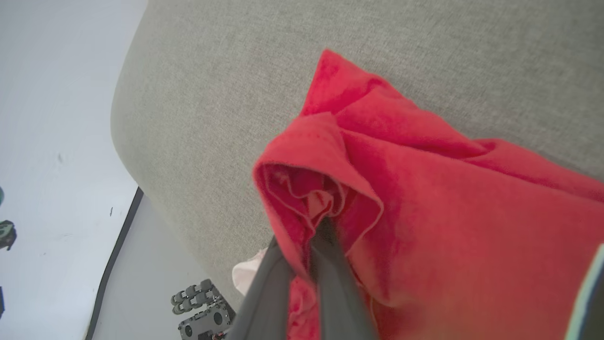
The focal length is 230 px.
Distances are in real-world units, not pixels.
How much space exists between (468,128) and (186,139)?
24.7cm

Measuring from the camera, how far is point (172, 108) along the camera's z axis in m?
0.265

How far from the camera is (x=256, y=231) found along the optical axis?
0.189m

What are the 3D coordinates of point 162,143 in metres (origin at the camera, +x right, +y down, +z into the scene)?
(-0.165, -0.031, 0.275)

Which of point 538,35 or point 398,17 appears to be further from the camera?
point 398,17

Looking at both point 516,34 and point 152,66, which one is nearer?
point 516,34

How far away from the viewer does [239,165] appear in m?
0.204

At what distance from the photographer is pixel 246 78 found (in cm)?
20.9

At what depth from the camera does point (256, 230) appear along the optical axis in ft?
0.619

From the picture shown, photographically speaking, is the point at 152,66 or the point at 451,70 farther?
the point at 152,66

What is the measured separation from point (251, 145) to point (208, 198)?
0.072 metres

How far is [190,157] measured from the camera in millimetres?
243

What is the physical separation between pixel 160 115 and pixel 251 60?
14.7 cm

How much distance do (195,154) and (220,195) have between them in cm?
5.7

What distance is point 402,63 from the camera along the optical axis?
14.0cm

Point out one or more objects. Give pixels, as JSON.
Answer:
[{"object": "red cloth", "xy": [425, 199]}]

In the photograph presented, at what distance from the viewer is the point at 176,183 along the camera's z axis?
25.8cm

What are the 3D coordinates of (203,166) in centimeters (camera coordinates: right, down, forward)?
(-9.6, -0.2, 23.1)
